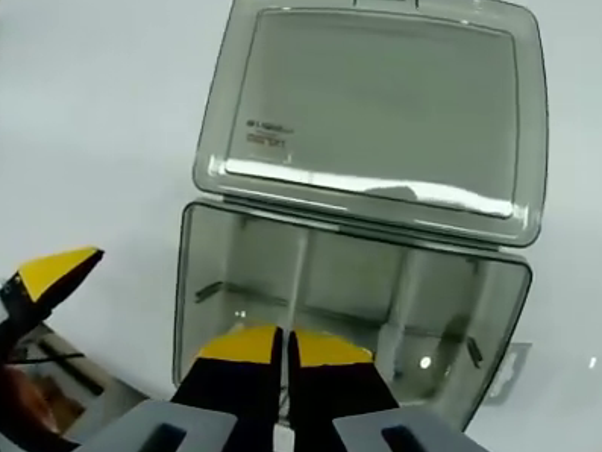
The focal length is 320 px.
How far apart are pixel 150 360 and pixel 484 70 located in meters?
0.301

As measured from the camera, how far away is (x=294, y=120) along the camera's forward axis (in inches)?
5.85

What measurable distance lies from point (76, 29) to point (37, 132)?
0.386ft

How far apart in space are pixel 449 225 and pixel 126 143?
0.717 feet

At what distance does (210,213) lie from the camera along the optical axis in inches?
6.34

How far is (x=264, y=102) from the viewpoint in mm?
151

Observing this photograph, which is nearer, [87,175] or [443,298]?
[443,298]

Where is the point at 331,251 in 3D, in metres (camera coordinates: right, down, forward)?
(0.017, 0.014, 0.179)

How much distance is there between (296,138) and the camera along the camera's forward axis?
0.488 ft

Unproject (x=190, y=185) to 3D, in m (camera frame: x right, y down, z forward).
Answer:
(-0.071, -0.025, 0.197)

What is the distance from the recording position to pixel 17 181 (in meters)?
0.266

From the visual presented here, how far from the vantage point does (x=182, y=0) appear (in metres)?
0.183

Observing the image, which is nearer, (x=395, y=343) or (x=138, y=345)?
(x=395, y=343)

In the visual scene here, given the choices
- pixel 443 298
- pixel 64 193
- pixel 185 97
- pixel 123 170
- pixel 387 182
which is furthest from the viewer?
pixel 64 193

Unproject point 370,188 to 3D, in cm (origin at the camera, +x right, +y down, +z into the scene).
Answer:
(3.1, -1.6, 14.1)

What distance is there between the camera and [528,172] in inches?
4.63

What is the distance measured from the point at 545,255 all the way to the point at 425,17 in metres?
0.147

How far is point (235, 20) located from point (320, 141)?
83 mm

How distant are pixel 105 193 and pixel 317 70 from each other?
18.9 centimetres

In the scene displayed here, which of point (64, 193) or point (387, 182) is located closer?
point (387, 182)

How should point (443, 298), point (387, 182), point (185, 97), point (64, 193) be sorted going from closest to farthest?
point (387, 182)
point (443, 298)
point (185, 97)
point (64, 193)

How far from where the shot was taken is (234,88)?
153 millimetres

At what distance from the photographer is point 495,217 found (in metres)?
0.125
